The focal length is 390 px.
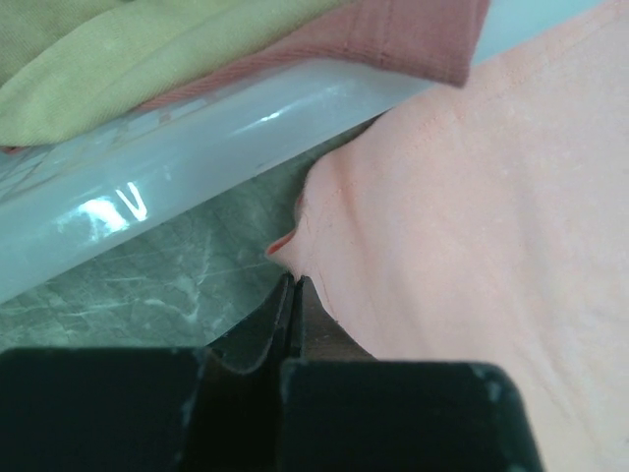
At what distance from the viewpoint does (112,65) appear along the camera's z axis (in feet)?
0.419

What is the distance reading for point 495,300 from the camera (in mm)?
231

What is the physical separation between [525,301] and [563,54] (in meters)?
0.141

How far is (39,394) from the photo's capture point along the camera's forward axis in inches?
1.24

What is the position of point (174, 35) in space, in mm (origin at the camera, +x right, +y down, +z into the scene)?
(-47, -69, 129)

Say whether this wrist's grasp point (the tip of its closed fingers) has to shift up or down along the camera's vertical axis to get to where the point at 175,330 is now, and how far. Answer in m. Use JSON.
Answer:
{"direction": "down", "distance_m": 0.026}

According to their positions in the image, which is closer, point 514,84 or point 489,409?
point 489,409

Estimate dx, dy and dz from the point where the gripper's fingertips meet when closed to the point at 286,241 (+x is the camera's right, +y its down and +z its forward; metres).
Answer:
(-0.006, -0.016, 0.031)

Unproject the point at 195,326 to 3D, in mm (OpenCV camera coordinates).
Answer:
(-57, 43, 185)

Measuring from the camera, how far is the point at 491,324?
23.4 cm

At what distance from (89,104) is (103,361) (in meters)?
0.124

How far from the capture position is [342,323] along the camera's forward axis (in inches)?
8.12

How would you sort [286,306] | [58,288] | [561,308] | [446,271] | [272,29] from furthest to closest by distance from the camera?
[561,308] > [446,271] > [58,288] > [272,29] > [286,306]

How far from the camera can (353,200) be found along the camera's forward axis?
0.626ft

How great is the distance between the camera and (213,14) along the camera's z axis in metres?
0.130

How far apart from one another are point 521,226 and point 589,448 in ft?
0.663

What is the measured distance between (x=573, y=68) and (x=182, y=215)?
21.9 cm

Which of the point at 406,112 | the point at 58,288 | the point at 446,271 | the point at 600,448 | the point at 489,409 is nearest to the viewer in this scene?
the point at 489,409

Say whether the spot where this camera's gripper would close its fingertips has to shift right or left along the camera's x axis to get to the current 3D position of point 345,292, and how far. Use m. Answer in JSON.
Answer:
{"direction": "right", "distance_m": 0.023}

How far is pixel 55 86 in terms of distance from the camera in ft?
0.419

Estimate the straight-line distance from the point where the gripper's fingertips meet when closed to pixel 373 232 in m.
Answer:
0.065

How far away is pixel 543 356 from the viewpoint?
0.253 metres

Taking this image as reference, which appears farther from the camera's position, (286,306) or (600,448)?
(600,448)

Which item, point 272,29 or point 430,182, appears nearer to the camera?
point 272,29

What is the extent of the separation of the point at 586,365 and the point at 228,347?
11.41 inches

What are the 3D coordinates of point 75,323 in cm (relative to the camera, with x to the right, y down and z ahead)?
(-10.6, 3.8, 16.9)

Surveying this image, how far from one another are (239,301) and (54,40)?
12.5cm
